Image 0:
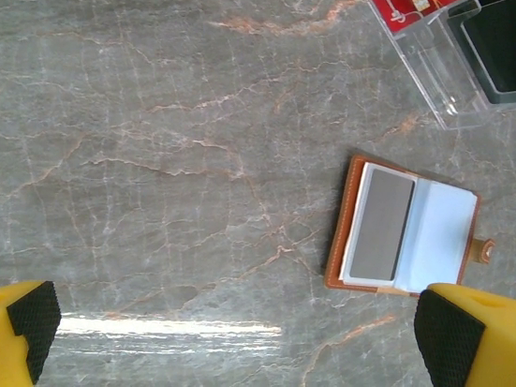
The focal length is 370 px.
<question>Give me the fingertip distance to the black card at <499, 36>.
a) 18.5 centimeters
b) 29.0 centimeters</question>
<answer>b</answer>
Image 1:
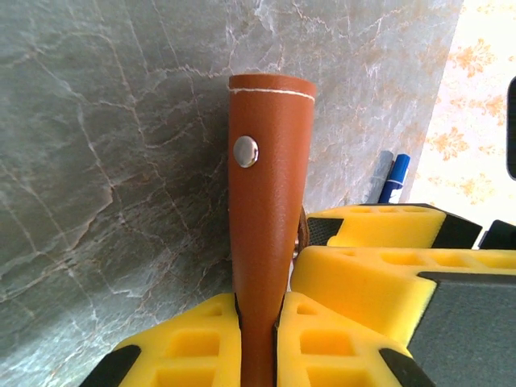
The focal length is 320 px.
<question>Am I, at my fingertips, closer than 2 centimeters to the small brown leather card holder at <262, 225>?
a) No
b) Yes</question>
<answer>a</answer>
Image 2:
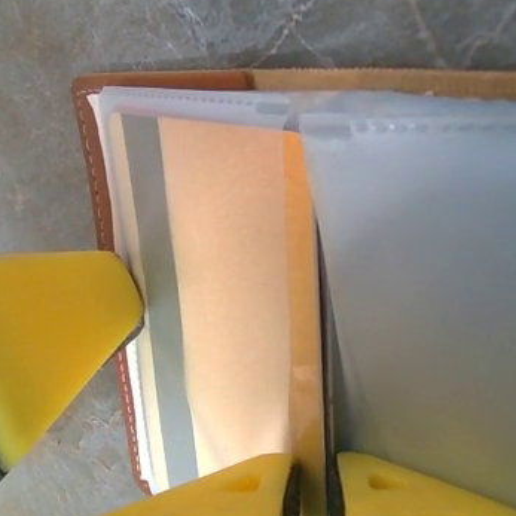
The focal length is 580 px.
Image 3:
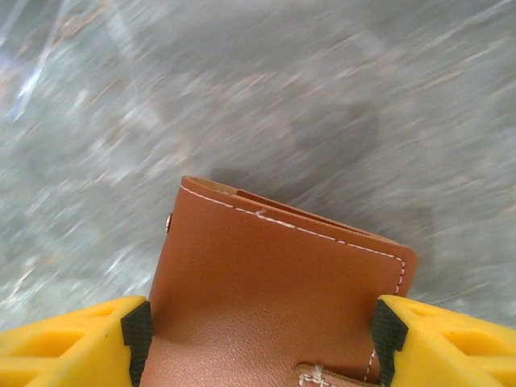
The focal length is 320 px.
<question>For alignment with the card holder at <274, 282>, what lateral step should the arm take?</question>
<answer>Right 0.3 centimeters</answer>
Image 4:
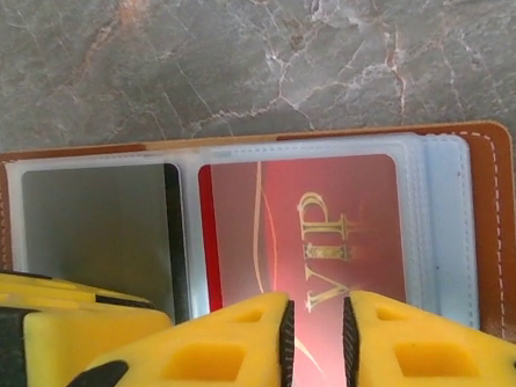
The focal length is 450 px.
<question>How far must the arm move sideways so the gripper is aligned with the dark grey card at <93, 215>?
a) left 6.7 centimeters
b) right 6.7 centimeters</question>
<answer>a</answer>
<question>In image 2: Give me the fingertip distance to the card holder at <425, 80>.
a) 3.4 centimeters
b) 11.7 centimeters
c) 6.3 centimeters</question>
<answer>c</answer>
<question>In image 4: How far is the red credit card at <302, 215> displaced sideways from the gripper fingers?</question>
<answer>Left 0.4 centimeters</answer>
